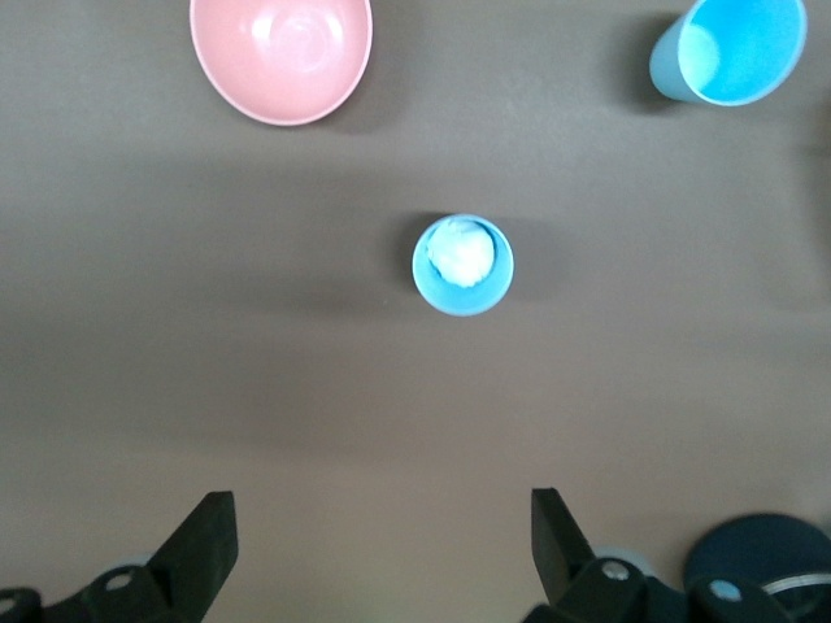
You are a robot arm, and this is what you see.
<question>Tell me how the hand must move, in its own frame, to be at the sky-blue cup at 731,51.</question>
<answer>Right: 249 mm / up: 232 mm / forward: 237 mm.</answer>
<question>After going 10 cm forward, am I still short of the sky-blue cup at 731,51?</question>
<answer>Yes.</answer>
